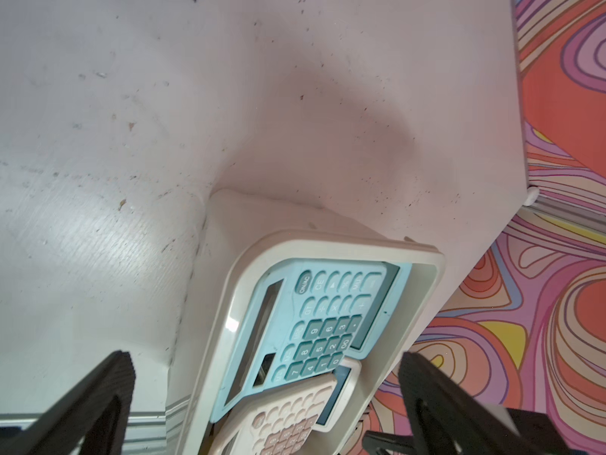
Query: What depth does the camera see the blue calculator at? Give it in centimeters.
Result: Approximately 19.7 centimeters.
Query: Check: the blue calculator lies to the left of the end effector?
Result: nope
